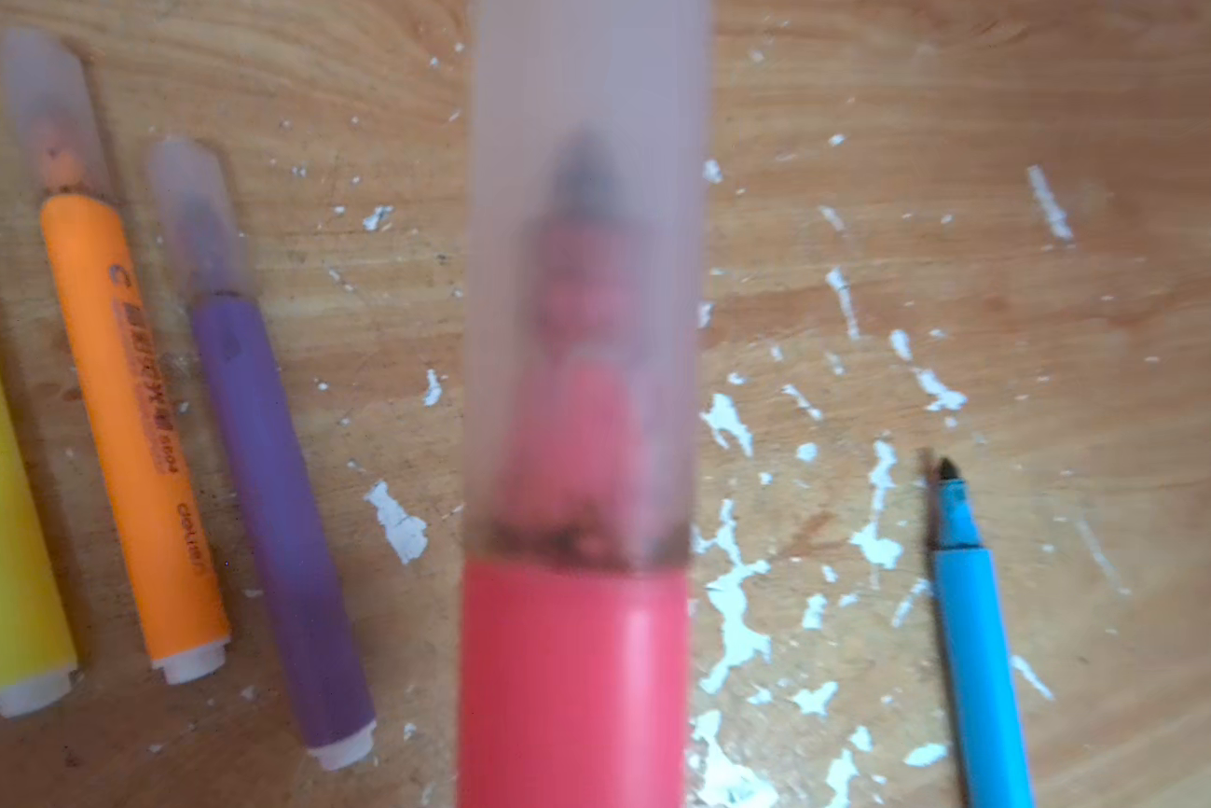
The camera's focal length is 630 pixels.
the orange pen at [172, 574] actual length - 0.143 m
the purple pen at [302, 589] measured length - 0.136 m
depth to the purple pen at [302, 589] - 0.137 m
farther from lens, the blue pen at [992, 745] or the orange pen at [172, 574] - The blue pen
